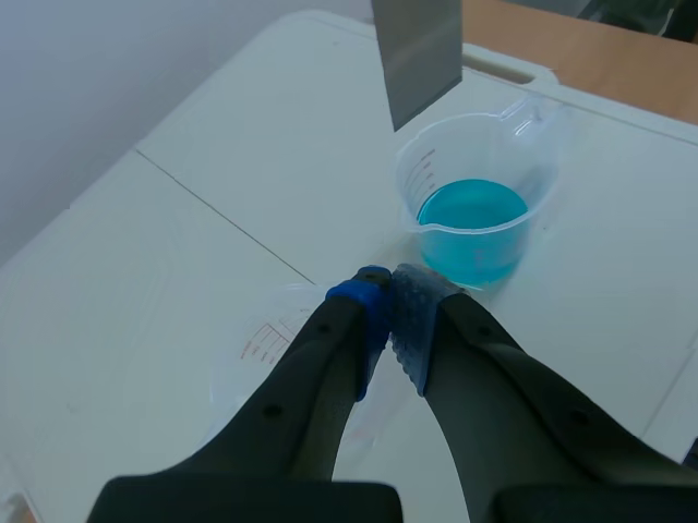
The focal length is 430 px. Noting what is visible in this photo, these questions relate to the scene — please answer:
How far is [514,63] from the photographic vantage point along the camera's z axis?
41.3cm

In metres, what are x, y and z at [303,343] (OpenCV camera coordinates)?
(-0.010, 0.016, 0.090)

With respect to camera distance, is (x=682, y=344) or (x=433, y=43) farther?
(x=682, y=344)

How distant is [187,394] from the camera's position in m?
0.322

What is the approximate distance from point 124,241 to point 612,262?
16.45 inches

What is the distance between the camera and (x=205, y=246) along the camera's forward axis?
386 mm

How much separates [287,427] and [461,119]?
0.255 metres

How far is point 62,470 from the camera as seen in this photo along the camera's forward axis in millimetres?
316

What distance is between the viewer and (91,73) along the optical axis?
536 millimetres

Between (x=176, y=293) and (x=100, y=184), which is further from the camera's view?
(x=100, y=184)

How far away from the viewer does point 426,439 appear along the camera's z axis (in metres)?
0.264

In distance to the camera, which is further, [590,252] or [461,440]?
[590,252]

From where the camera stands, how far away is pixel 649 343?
10.15 inches

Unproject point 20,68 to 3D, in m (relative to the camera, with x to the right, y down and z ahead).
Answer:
(-0.378, -0.231, 0.483)

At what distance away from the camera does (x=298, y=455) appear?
0.063 meters

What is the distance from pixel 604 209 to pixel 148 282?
1.234ft

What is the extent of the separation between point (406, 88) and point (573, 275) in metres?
0.183

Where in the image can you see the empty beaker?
(262, 342)
